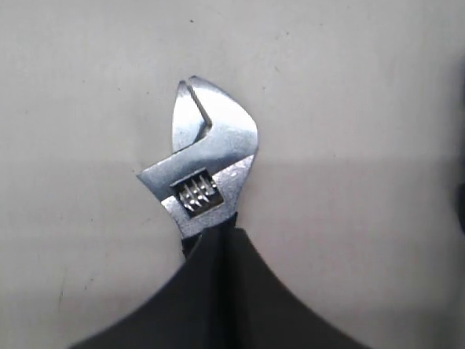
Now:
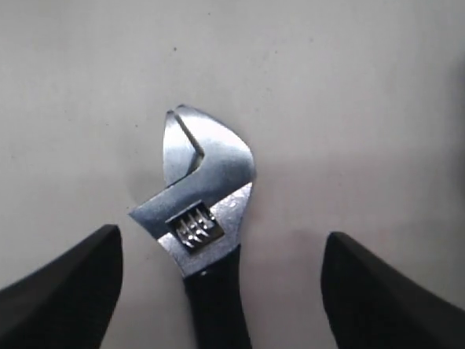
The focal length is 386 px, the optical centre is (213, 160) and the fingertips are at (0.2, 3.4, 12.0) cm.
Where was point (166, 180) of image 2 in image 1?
[174, 147]
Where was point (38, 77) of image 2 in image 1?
[56, 37]
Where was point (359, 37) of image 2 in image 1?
[364, 28]
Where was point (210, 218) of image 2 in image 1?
[211, 186]
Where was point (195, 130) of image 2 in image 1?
[205, 101]
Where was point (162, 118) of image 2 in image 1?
[174, 89]
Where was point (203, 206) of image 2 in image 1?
[206, 173]
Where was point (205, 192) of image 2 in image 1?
[210, 160]
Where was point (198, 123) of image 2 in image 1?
[208, 95]
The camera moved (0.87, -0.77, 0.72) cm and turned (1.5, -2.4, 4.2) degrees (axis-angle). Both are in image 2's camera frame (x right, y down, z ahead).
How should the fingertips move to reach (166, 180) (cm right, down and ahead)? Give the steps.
In image 1: (174, 147)
Lens distortion: small
Corrected for the turn = (174, 147) rotated by (-1.5, 2.4, -4.2) degrees = (190, 159)
Shift in x = 190 − 166 = 24 px
Pixels from centre = 190 − 213 = -23 px
Depth = (focal length × move right − pixels from centre × move ahead) ÷ shift = (386 × 0.87 − (-23) × 0.72) ÷ 24 = (335.82 − (-16.56)) ÷ 24 = 352.38 ÷ 24 = 14.7 cm
Right of the camera = (x − centre x) × depth ÷ focal length = (166 − 213) × 14.7 ÷ 386 = -1.8 cm
Down from the camera = (y − centre y) × depth ÷ focal length = (180 − 160) × 14.7 ÷ 386 = 0.8 cm
From the fingertips = (right, down, depth) − fingertips = (-1.8, 0.8, 14.7) − (0.2, 3.4, 12.0) = (-2.0, -2.6, 2.7) cm
Would the fingertips close on that exact spot? no
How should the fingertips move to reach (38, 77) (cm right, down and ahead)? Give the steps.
In image 1: (56, 37)
Lens distortion: small
Corrected for the turn = (56, 37) rotated by (-1.5, 2.4, -4.2) degrees = (68, 61)
Shift in x = 68 − 38 = 30 px
Pixels from centre = 68 − 213 = -145 px
Depth = (focal length × move right − pixels from centre × move ahead) ÷ shift = (386 × 0.87 − (-145) × 0.72) ÷ 30 = (335.82 − (-104.4)) ÷ 30 = 440.22 ÷ 30 = 14.7 cm
Right of the camera = (x − centre x) × depth ÷ focal length = (38 − 213) × 14.7 ÷ 386 = -6.7 cm
Down from the camera = (y − centre y) × depth ÷ focal length = (77 − 160) × 14.7 ÷ 386 = -3.2 cm
From the fingertips = (right, down, depth) − fingertips = (-6.7, -3.2, 14.7) − (0.2, 3.4, 12.0) = (-6.9, -6.6, 2.7) cm
Would the fingertips close on that exact spot? no
